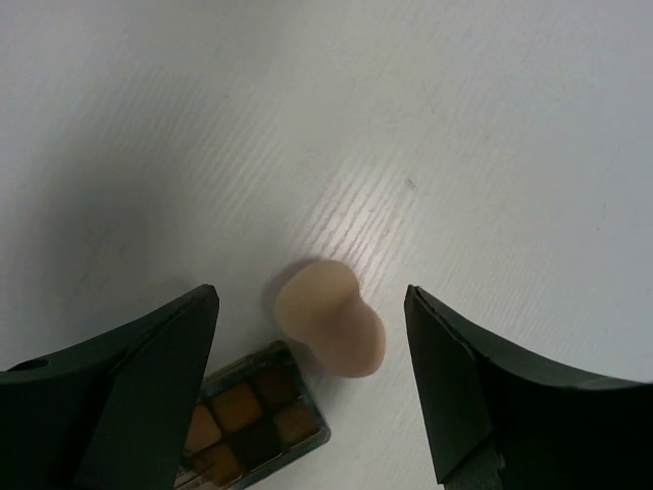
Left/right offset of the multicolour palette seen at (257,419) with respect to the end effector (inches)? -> Close to 1.0 inches left.
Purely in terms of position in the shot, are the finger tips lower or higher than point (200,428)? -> The finger tips are higher in the shot.
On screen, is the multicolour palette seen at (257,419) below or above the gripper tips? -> In the picture, the multicolour palette seen at (257,419) is below the gripper tips.
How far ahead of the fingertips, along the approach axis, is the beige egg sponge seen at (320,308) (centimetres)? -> Around 0.7 centimetres forward.
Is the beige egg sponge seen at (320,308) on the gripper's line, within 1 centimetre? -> no
